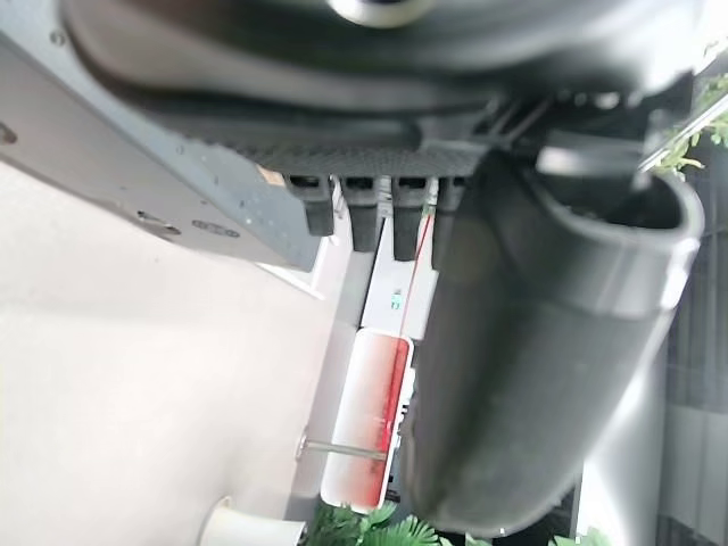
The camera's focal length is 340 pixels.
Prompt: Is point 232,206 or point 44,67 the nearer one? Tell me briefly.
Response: It looks like point 44,67 is nearer.

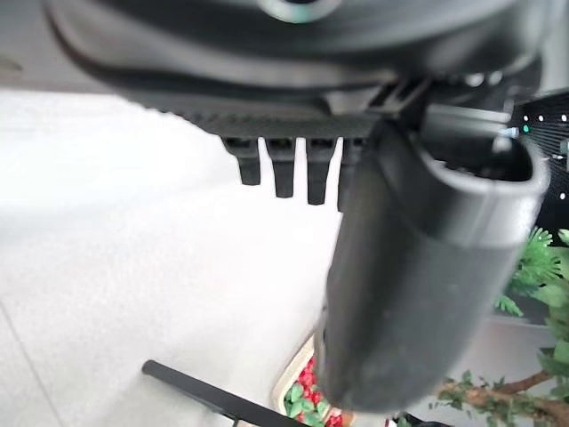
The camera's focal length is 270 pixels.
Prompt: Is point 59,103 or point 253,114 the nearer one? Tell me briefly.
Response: It looks like point 253,114 is nearer.

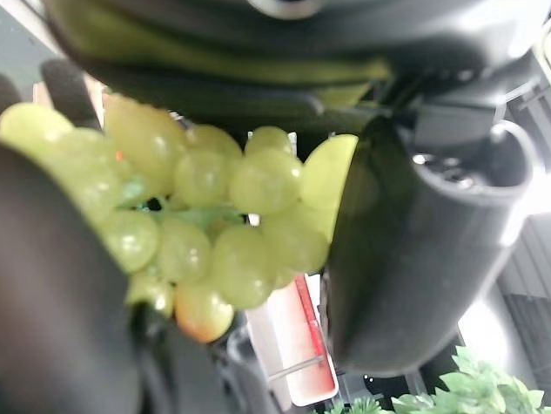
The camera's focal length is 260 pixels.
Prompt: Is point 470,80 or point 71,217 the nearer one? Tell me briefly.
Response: It looks like point 470,80 is nearer.

